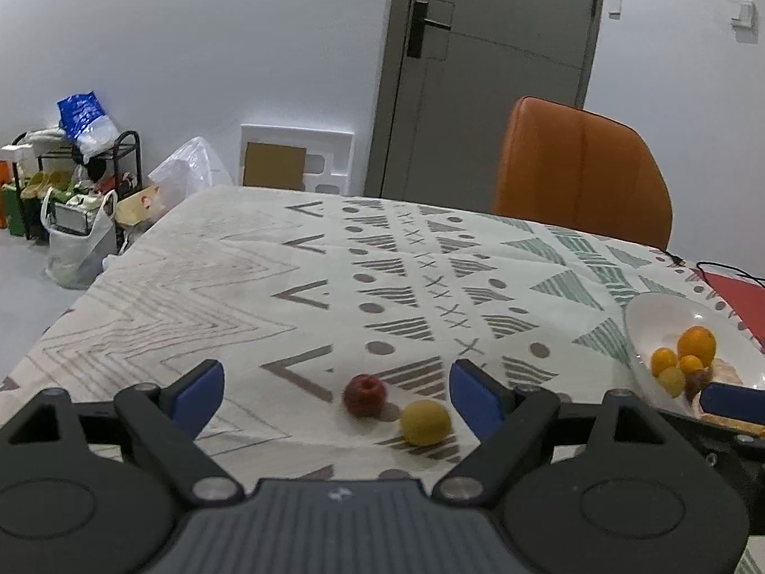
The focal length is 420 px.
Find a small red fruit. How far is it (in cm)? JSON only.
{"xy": [364, 394], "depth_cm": 22.2}
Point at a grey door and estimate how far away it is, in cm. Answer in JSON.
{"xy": [501, 29], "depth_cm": 138.4}
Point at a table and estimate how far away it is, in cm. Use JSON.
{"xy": [207, 284], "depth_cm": 31.7}
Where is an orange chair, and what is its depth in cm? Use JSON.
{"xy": [583, 171], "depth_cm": 74.2}
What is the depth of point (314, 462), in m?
0.20
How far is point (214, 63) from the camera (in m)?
1.48
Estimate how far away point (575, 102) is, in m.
1.50
